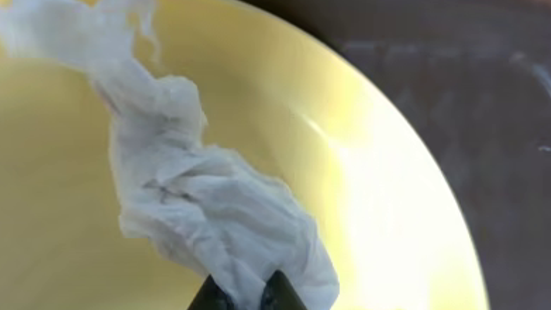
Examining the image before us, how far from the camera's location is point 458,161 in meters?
0.161

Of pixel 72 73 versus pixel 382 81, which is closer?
pixel 72 73

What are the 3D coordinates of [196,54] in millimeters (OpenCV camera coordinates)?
(-20, -26, 116)

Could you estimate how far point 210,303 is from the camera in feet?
0.251

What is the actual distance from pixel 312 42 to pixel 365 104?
0.073ft

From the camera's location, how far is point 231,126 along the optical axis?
0.123 metres

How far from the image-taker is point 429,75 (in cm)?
15.8

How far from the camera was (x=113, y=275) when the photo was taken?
11.3 centimetres

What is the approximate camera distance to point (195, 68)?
117 mm

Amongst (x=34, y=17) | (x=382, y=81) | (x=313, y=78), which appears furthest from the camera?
(x=382, y=81)

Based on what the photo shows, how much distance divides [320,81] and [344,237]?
0.045 meters

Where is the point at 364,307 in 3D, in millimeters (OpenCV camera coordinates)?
(25, 43, 134)

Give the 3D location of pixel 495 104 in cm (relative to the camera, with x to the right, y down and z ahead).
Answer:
(7.8, -1.8, 16.9)

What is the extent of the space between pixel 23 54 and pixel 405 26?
11.7cm

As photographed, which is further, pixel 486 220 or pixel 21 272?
pixel 486 220

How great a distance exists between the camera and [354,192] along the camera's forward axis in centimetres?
13.1

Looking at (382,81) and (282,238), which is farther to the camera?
(382,81)

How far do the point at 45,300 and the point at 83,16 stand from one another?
68mm

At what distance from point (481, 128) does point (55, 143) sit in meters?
0.138

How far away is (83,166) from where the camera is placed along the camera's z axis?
0.111 meters

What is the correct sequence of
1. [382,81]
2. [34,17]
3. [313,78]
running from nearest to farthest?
[34,17] < [313,78] < [382,81]

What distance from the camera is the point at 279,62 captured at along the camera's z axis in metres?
0.118

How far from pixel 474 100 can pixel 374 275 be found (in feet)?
0.243
